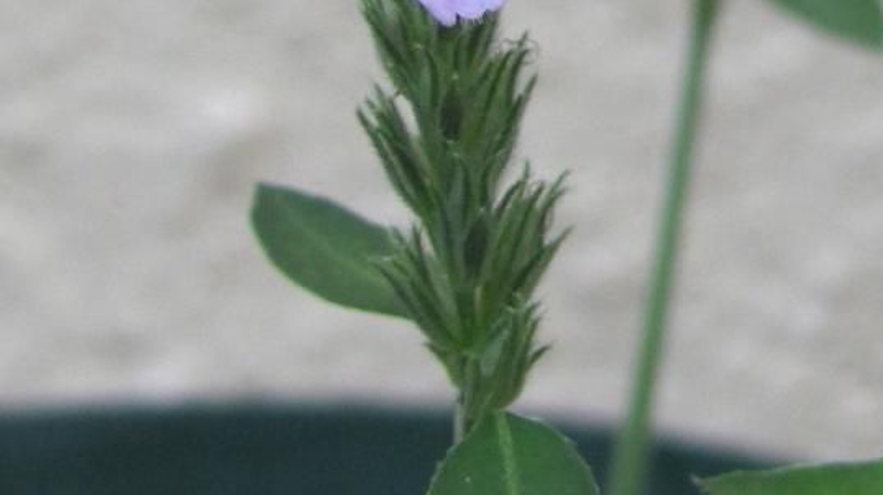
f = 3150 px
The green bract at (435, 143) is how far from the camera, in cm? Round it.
About 22 centimetres.
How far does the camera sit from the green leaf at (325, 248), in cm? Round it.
About 25 centimetres.
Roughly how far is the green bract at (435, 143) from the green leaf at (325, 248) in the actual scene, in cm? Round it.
About 3 centimetres.
